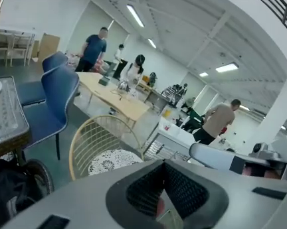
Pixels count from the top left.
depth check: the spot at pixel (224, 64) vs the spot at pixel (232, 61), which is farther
The spot at pixel (224, 64) sits farther back.

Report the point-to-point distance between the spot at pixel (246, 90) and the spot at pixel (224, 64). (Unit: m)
It's about 1.57 meters.

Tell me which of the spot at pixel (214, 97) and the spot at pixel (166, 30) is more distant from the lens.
The spot at pixel (214, 97), I'd say.

